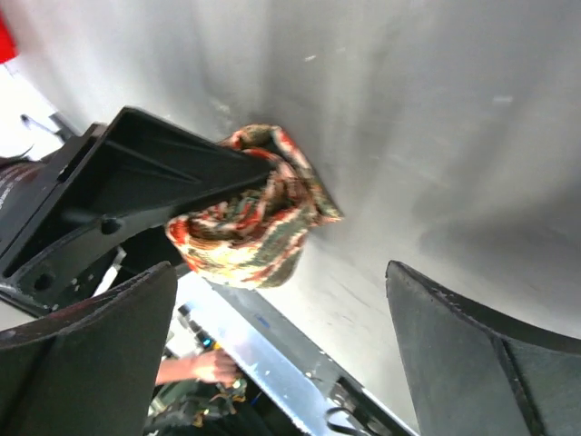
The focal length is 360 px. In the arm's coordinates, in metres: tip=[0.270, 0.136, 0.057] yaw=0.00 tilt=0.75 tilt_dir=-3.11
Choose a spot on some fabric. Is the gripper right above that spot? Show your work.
Fabric: pixel (242, 242)
Where the gripper would land: (350, 207)
Gap right in the image ≈ -0.023 m
Gap up in the image ≈ -0.002 m
Image right, in the arm's axes = (cos(yaw), sin(yaw)) = (cos(0.00), sin(0.00)) = (1.000, 0.000)
Image up, in the arm's axes = (-sin(yaw), cos(yaw)) = (0.000, 1.000)
Move = gap right × image right + gap up × image up = -0.023 × (1.000, 0.000) + (-0.002) × (0.000, 1.000) = (-0.023, -0.002) m
New position = tip + move = (0.270, 0.136) + (-0.023, -0.002) = (0.247, 0.134) m
Length of the move = √((-0.023)² + (-0.002)²) = 0.023 m
Lined up (within 0.02 m)? 0.023 ≥ 0.02, so no
